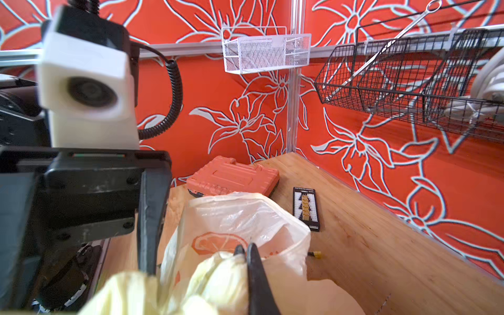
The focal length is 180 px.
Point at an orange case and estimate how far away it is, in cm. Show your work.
Pixel: (224, 176)
Edge pixels: (192, 175), (279, 176)
Apparent size = √((279 − 192)² + (176 − 175)²) = 87 px
Real size ≈ 29.5 cm
Depth = focal length × real size ÷ apparent size = 180 × 29.5 ÷ 87 = 61.0 cm
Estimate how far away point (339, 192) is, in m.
0.57
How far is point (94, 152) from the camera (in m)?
0.12
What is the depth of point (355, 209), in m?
0.51
